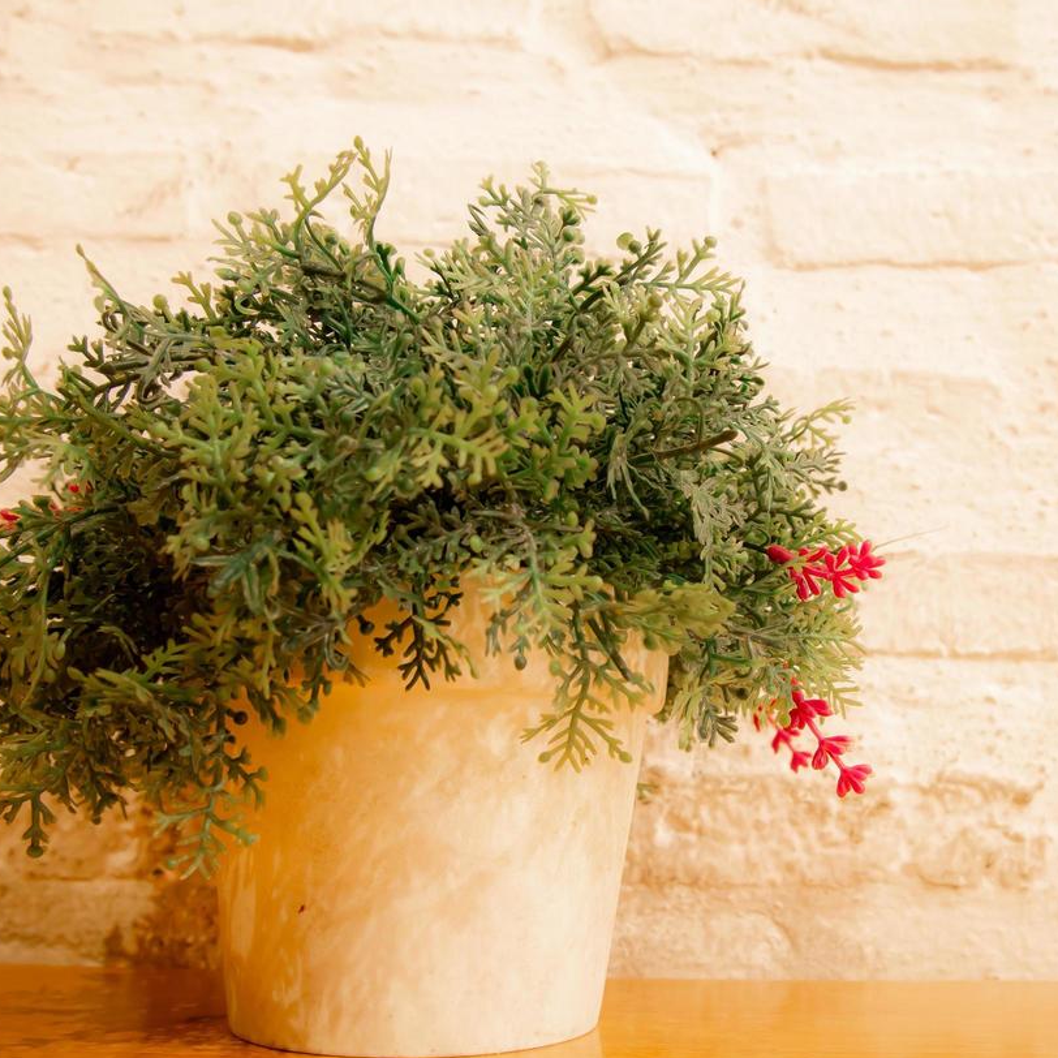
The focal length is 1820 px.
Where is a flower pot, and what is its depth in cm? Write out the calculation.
Location: (426, 869)
Opposite edges: (243, 1036), (665, 658)
Size in the image = √((665 − 243)² + (1036 − 658)²) = 567 px
True size ≈ 18.2 cm
Distance from the camera = focal length × true size / size in the image = 1820 × 18.2 / 567 = 58.4 cm
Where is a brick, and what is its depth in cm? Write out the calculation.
Location: (809, 21)
Opposite edges: (590, 8), (1014, 28)
Size in the image = √((1014 − 590)² + (28 − 8)²) = 424 px
True size ≈ 18.6 cm
Distance from the camera = focal length × true size / size in the image = 1820 × 18.6 / 424 = 79.8 cm
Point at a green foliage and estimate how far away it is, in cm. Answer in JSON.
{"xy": [362, 503], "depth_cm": 54.4}
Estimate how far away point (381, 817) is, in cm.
58.1
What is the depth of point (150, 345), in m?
0.60
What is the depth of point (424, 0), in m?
0.80
